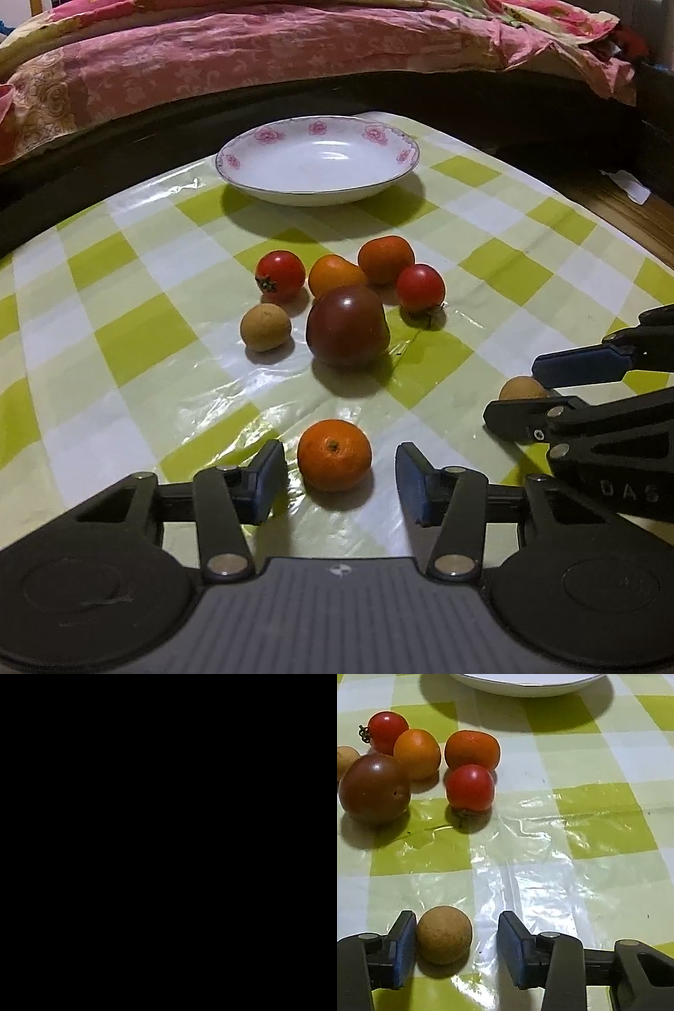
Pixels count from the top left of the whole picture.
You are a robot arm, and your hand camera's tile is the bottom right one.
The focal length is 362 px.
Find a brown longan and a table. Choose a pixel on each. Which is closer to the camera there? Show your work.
Brown longan: pixel (443, 935), depth ≈ 14.8 cm
Table: pixel (628, 831), depth ≈ 19.9 cm
Depths: 14.8 < 19.9
Answer: brown longan
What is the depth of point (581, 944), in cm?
9.1
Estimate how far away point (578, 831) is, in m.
0.202
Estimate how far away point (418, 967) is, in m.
0.157
